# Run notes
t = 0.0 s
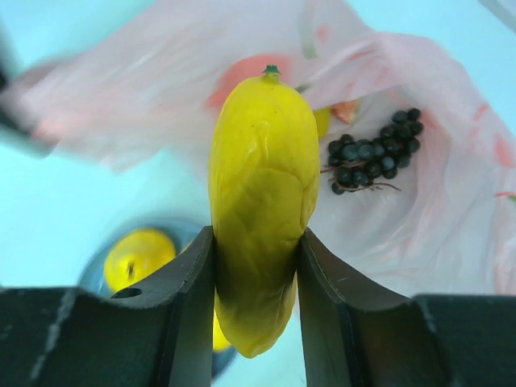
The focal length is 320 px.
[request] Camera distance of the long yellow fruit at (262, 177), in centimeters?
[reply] 10.8 centimeters.
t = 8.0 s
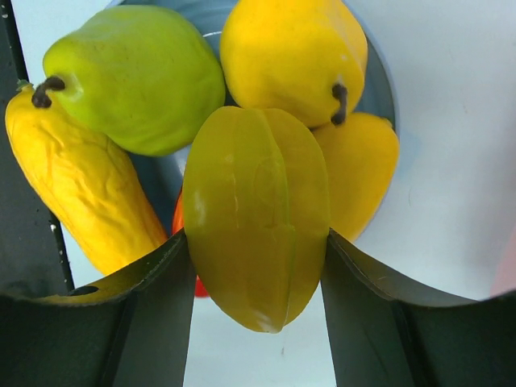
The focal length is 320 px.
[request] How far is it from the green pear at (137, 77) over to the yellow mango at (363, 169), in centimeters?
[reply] 12.1 centimeters.
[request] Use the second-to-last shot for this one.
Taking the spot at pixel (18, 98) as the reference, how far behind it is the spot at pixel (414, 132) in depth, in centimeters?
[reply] 22.6 centimeters.
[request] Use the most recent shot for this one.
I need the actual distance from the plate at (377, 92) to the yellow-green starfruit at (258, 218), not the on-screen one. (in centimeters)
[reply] 14.8 centimeters.
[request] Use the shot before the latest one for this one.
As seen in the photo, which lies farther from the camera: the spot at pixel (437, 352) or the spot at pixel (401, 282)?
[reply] The spot at pixel (401, 282).
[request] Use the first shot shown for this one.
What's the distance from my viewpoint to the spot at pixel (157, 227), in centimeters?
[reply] 37.9 centimeters.
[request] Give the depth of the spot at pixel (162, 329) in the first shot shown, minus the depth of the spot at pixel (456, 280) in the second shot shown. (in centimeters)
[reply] -20.7 centimeters.
